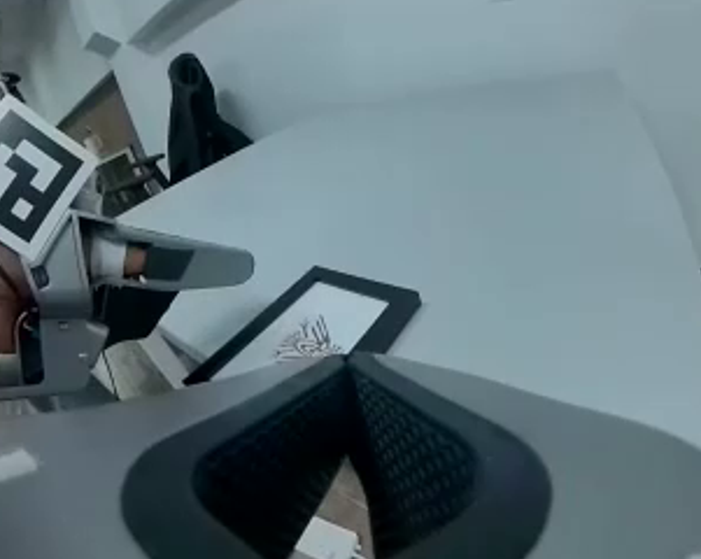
range to the point at x=157, y=71 ... 1.94 m
range to the point at x=236, y=3 ... 1.26 m
range to the point at x=441, y=80 ... 1.02 m
range to the point at x=611, y=222 ... 0.28 m
range to the point at x=98, y=87 ... 2.86 m
